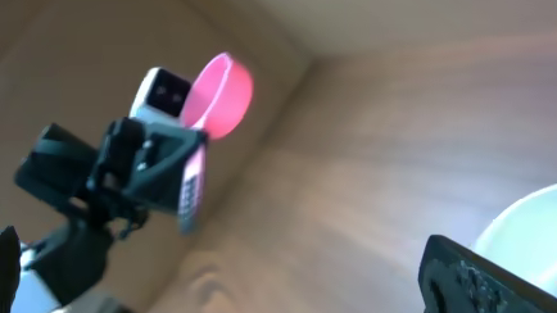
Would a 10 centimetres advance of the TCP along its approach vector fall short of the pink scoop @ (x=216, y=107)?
Yes
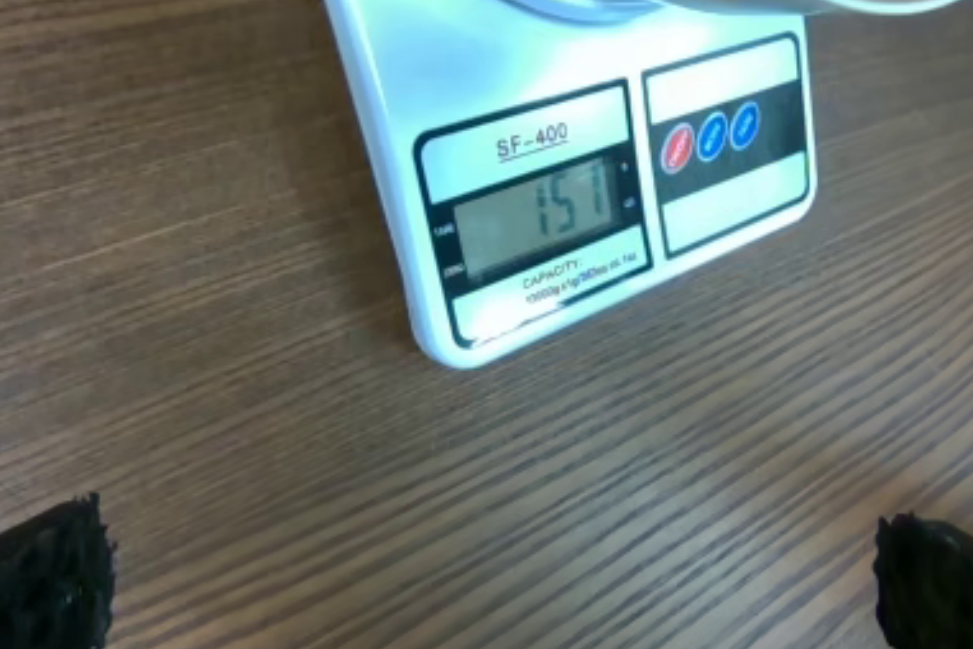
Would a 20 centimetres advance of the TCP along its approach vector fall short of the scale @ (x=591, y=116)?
No
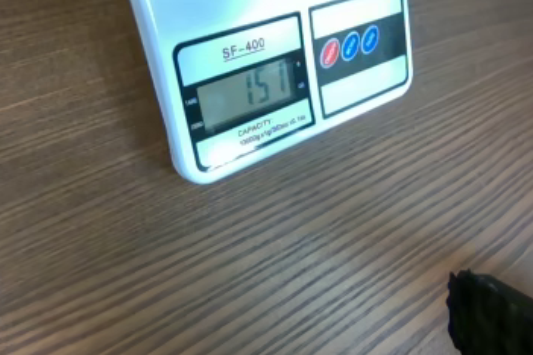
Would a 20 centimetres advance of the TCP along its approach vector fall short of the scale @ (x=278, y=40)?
No
